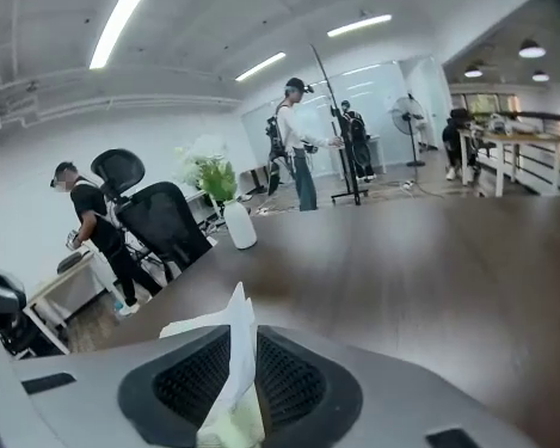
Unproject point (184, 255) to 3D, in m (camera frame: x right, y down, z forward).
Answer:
(-0.502, 0.161, 0.853)

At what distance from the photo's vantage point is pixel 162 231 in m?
0.742

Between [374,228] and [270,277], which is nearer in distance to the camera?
[270,277]

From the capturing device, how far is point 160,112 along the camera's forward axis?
9.829 ft

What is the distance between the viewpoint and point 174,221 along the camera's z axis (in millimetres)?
699

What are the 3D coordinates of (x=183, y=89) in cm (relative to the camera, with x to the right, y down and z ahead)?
(-200.0, -309.0, 317.5)

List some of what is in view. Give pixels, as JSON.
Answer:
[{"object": "thin white lid", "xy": [239, 320]}]

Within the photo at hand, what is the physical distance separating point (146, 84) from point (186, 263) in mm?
3964

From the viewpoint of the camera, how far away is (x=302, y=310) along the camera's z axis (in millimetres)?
229

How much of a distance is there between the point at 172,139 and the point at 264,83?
294.9 centimetres

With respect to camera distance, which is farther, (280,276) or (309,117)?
(309,117)

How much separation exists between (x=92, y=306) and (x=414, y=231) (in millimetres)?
3577

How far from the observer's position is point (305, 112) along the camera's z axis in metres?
4.274

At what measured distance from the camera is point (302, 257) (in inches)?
13.65

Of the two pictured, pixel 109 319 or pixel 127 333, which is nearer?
pixel 127 333

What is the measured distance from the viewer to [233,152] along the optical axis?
471.5cm

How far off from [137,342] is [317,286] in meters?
0.322

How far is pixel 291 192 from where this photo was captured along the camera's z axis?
164.23 inches
